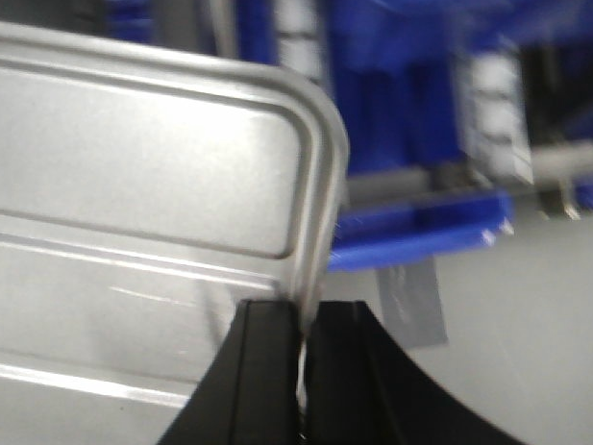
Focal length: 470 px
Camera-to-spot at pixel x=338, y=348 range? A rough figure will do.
9 cm.
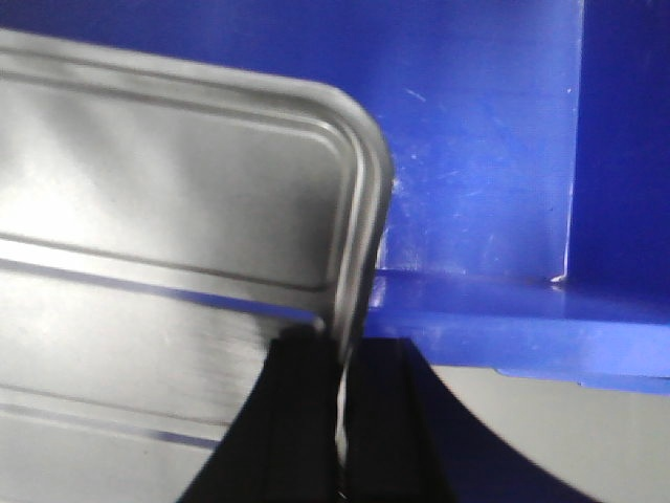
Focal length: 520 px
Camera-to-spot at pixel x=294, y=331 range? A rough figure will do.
12 cm.
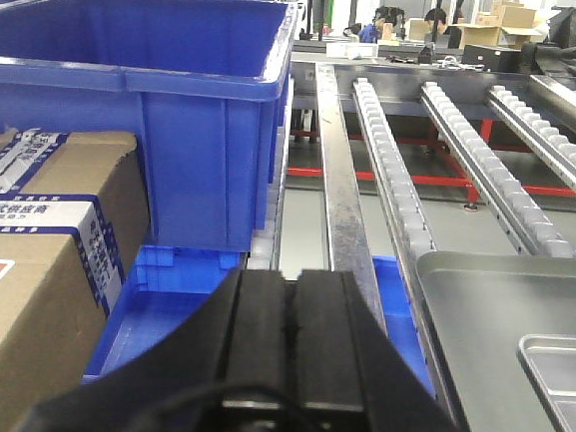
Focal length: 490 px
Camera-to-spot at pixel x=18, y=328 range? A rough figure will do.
24 cm.
